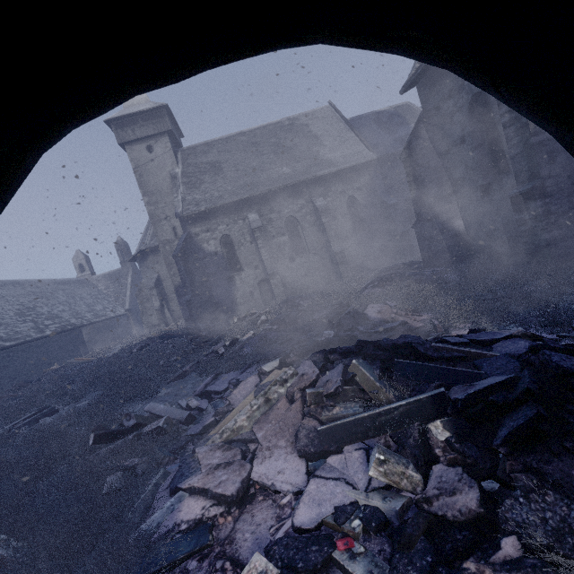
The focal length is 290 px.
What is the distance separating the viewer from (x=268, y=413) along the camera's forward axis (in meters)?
3.91

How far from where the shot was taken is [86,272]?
1531 inches

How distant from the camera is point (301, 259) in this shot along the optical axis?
18828 millimetres

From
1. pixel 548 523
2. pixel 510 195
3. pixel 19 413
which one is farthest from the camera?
pixel 19 413

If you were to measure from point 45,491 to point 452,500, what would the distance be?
16.1ft

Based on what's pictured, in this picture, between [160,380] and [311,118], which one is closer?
[160,380]

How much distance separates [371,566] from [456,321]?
175 inches

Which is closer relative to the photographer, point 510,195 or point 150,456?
point 150,456

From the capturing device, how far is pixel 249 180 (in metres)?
19.0

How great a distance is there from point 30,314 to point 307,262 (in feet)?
73.0

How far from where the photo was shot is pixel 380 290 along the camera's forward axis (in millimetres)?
10367

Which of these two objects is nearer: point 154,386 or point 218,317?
point 154,386

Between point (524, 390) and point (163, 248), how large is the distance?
839 inches

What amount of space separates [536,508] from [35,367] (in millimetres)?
25654

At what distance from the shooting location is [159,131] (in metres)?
20.0

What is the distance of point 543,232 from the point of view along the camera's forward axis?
642cm

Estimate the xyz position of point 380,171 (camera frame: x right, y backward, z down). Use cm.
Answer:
(635, -1945, -781)

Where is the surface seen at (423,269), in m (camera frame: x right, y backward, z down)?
(5.53, -11.61, -0.71)

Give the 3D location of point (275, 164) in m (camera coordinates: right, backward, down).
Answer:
(-0.77, -19.59, -8.36)

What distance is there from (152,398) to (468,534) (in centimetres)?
723

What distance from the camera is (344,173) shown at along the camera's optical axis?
18891 millimetres

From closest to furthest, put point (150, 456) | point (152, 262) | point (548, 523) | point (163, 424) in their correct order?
point (548, 523) < point (150, 456) < point (163, 424) < point (152, 262)

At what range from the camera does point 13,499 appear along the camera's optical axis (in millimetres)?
3820
